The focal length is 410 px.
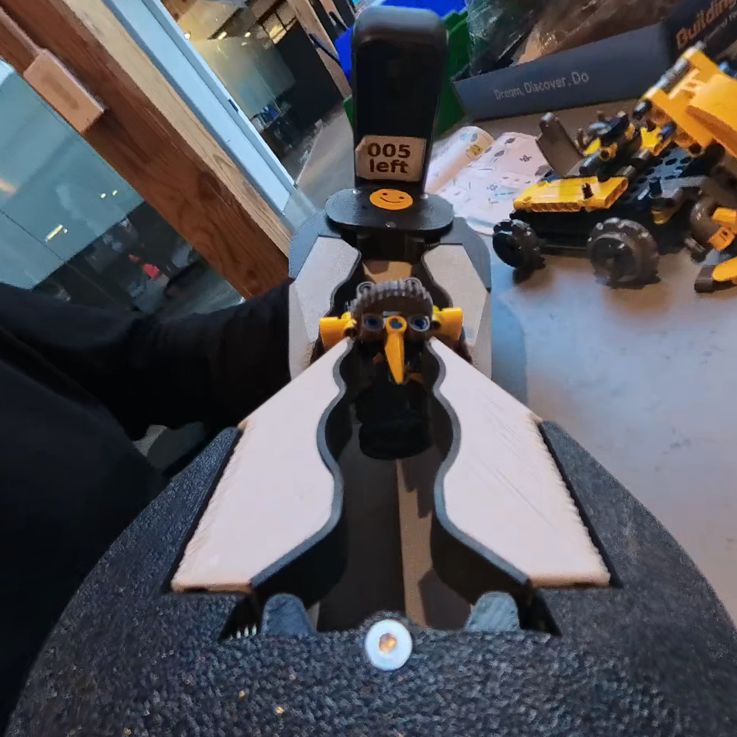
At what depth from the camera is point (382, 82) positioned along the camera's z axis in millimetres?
202

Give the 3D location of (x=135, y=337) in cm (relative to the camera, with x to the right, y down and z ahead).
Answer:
(-20.9, -2.7, 38.3)

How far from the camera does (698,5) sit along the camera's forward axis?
0.312 m

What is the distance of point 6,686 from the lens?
0.193 metres

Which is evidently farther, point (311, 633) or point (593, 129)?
point (593, 129)

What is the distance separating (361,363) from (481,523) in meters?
0.084

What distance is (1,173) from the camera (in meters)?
2.971

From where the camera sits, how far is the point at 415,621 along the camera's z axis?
17.7 centimetres

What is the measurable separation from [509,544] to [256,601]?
0.136 ft

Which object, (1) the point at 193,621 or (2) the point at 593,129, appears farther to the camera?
(2) the point at 593,129

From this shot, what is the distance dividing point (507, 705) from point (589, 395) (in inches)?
7.35

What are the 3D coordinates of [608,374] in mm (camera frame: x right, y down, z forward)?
(124, 3, 203)

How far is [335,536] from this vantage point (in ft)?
0.230

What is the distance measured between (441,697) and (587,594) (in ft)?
0.093

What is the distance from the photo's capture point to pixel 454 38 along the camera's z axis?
0.583 meters

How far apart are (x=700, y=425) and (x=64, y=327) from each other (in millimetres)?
439

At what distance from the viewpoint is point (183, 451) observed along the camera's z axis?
466 mm

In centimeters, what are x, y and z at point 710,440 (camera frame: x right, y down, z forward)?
(13.9, 2.9, 15.5)

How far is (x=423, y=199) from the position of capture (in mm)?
248

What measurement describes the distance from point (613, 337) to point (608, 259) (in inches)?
1.84
